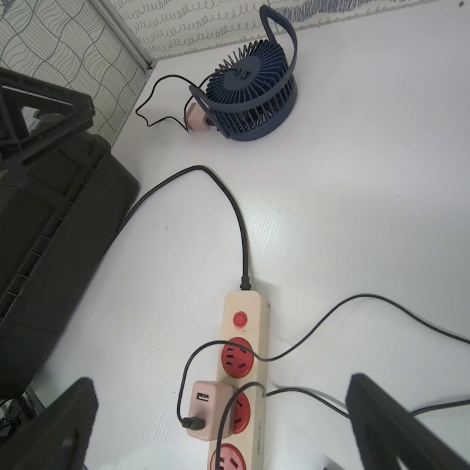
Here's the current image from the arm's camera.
Against the pinkish-beige adapter plug near 210,394, is the power strip near 245,307 down or up in the picture?
=> up
Is the pinkish-beige adapter plug near 210,394 too wide for the robot's fingers, which open to 70 millimetres? Write 1 for yes and 0 for no.
=> 0
